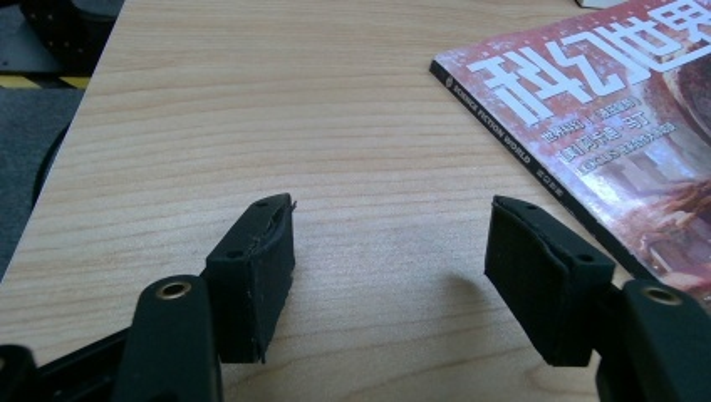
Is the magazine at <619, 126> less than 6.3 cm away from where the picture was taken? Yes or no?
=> No
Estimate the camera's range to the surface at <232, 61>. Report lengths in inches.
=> 6.1
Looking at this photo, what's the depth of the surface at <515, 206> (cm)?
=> 8.6
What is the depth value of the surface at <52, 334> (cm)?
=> 9.0
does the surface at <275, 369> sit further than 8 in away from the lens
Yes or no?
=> No
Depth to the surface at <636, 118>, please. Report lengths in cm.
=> 15.1
